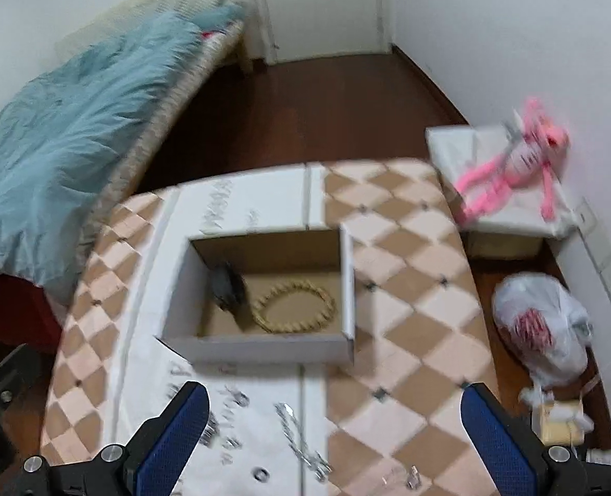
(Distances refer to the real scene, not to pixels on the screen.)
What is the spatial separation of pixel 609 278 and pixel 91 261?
1046mm

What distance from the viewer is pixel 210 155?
1407mm

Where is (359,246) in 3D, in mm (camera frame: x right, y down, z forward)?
(64, -2, 383)

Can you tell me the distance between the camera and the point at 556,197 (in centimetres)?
64.5

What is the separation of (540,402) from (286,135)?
138.3 centimetres

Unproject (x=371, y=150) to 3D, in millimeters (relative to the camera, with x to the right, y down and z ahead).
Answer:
(260, -403, 1253)

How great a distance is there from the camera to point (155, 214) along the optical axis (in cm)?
49.0

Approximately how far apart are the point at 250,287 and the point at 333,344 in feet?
0.48

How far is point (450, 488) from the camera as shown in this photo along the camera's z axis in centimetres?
20.0

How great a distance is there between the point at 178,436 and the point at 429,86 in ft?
6.22

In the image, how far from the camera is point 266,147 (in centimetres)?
137.0

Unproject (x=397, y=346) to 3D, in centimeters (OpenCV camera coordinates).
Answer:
(9.0, 9.6, 29.6)

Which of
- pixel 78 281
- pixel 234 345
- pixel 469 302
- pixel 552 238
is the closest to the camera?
pixel 234 345

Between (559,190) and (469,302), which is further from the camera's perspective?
(559,190)

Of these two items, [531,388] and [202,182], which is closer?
[202,182]

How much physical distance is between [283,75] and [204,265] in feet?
6.47

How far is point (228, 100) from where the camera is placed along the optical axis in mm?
1807

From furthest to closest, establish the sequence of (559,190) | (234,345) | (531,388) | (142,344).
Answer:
1. (559,190)
2. (531,388)
3. (142,344)
4. (234,345)

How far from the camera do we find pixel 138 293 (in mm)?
392

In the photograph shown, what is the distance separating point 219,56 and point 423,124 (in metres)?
1.02

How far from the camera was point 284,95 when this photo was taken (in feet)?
5.62

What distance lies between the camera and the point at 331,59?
207.6 cm

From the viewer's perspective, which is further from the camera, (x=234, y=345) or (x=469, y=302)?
(x=469, y=302)
